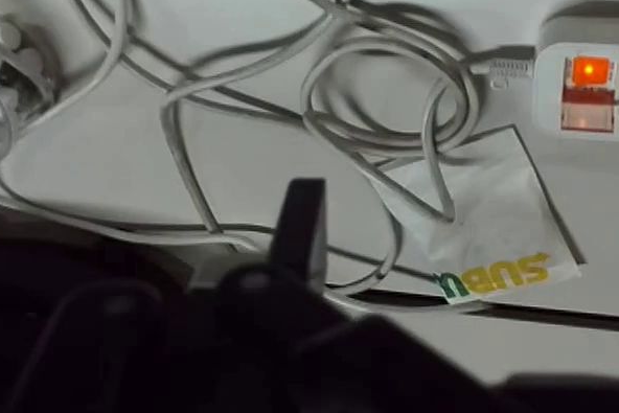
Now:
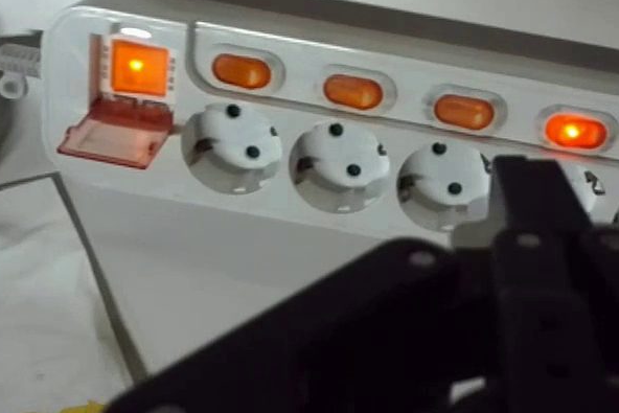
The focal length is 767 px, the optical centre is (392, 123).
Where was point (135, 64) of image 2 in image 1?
[588, 69]
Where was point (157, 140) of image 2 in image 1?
[609, 112]
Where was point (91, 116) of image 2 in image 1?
[563, 101]
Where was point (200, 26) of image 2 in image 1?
out of view
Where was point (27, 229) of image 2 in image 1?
[498, 158]
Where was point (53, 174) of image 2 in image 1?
[512, 125]
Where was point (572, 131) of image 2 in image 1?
out of view
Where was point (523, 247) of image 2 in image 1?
on the gripper
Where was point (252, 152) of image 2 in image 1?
out of view
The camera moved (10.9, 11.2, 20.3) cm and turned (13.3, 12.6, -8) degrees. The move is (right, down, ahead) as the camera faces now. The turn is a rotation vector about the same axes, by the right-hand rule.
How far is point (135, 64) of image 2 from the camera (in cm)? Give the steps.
Same point in image 1: (588, 69)
Lens distortion: small
Corrected for the turn = (588, 69) rotated by (-13.3, -12.6, 8) degrees = (410, 263)
Parallax in x = 410 - 135 = 275 px
Pixels from centre = 410 - 392 = 18 px
Depth = (focal length * move right - pixels from centre * move ahead) / parallax = (767 * 10.9 - 18 * 20.3) / 275 = (8360.3 - 365.4) / 275 = 7994.9 / 275 = 29.1 cm
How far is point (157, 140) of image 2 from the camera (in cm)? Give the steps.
Same point in image 1: (609, 112)
Lens distortion: small
Corrected for the turn = (609, 112) rotated by (-13.3, -12.6, 8) degrees = (425, 309)
Parallax in x = 425 - 157 = 268 px
Pixels from centre = 425 - 392 = 33 px
Depth = (focal length * move right - pixels from centre * move ahead) / parallax = (767 * 10.9 - 33 * 20.3) / 268 = (8360.3 - 669.9) / 268 = 7690.4 / 268 = 28.7 cm
